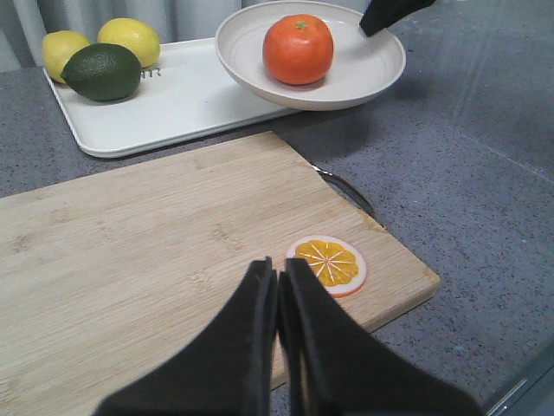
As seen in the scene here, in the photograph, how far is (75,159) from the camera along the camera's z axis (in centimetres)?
42.5

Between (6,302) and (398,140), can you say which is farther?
(398,140)

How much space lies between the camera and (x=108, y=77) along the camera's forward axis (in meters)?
0.483

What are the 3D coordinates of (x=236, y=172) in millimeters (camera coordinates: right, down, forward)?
(-38, -16, 398)

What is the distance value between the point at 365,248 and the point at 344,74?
0.731 feet

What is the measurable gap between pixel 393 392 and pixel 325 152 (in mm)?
409

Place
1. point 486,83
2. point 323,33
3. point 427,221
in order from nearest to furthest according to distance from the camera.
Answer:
1. point 427,221
2. point 323,33
3. point 486,83

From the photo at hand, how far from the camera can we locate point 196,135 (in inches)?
18.13

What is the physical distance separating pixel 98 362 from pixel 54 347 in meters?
0.029

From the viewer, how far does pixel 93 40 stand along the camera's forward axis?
2.129 feet

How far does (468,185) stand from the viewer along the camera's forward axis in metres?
0.427

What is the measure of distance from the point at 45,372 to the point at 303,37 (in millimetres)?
341

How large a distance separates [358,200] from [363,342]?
0.321 meters

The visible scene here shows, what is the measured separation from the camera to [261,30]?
0.491 m

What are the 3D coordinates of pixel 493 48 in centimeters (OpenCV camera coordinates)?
(38.9, -25.1, 77.0)

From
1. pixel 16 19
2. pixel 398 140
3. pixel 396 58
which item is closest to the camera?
pixel 396 58

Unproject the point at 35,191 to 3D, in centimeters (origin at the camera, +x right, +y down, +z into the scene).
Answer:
(-20.2, 0.3, 35.6)

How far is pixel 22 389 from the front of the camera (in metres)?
0.227

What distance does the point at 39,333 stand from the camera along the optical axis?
0.254 meters

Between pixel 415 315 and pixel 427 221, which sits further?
pixel 427 221

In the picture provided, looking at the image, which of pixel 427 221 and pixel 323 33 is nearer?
pixel 427 221

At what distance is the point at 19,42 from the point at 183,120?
0.944ft

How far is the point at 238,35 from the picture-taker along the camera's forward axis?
472 mm
